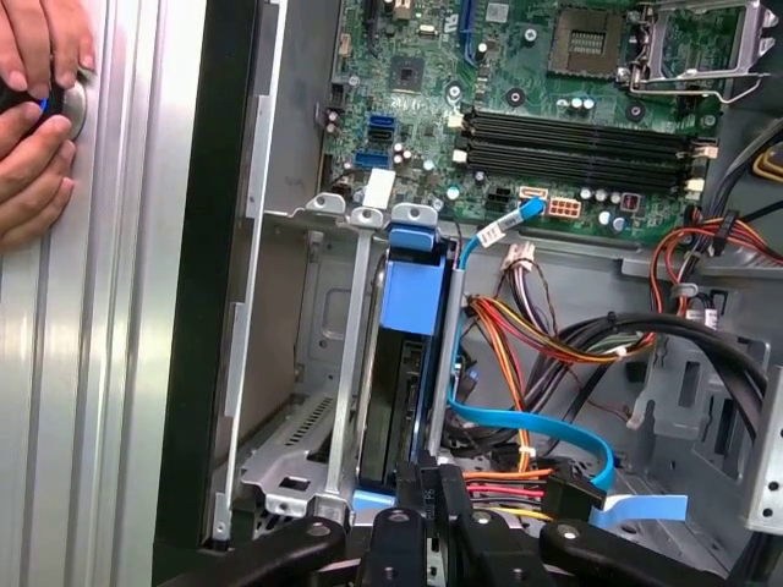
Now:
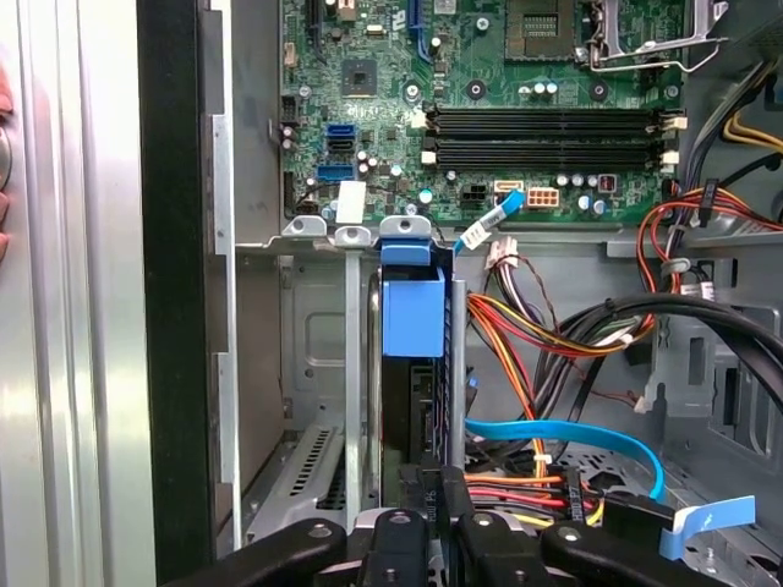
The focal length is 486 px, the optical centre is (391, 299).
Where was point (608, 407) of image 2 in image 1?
[602, 419]
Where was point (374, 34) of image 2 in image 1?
[426, 34]
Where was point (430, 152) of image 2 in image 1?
[461, 151]
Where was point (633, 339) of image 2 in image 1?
[628, 353]
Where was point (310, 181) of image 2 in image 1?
[347, 165]
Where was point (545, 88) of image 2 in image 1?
[582, 103]
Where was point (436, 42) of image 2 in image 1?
[482, 47]
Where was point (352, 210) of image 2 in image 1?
[379, 197]
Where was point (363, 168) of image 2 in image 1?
[398, 159]
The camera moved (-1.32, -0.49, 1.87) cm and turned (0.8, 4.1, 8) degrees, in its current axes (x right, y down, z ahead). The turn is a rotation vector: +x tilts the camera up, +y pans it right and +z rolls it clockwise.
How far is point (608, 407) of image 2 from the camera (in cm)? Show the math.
In image 1: (602, 419)
Lens distortion: small
With the camera's turn undone = (602, 419) rotated by (-0.8, -4.1, -8) degrees = (577, 395)
Disparity in x = 577 - 608 = -31 px
Pixels from centre = 577 - 391 = 186 px
Depth = (focal length * move right - pixels from centre * move ahead) / disparity = (486 * (-1.32) - 186 * 1.87) / (-31) = (-641.52 - 347.82) / (-31) = -989.34 / (-31) = 31.9 cm
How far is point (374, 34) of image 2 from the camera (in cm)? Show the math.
In image 1: (426, 34)
Lens distortion: small
With the camera's turn undone = (426, 34) rotated by (-0.8, -4.1, -8) degrees = (355, 43)
Disparity in x = 355 - 374 = -19 px
Pixels from centre = 355 - 391 = -36 px
Depth = (focal length * move right - pixels from centre * move ahead) / disparity = (486 * (-1.32) - (-36) * 1.87) / (-19) = (-641.52 - (-67.32)) / (-19) = -574.2 / (-19) = 30.2 cm
